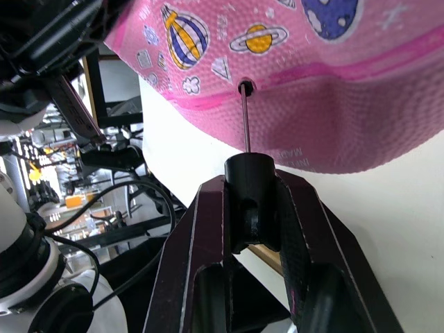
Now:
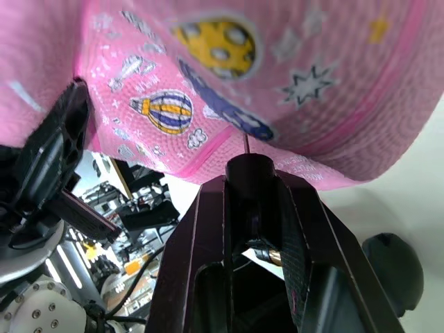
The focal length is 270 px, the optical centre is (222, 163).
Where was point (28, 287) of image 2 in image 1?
out of view
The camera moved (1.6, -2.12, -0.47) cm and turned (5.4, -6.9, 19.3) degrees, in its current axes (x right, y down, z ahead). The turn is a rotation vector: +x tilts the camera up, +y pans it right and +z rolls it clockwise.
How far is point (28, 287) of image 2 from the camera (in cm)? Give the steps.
Same point in image 1: out of view, so can't triangulate
Depth ≈ 17.1 cm
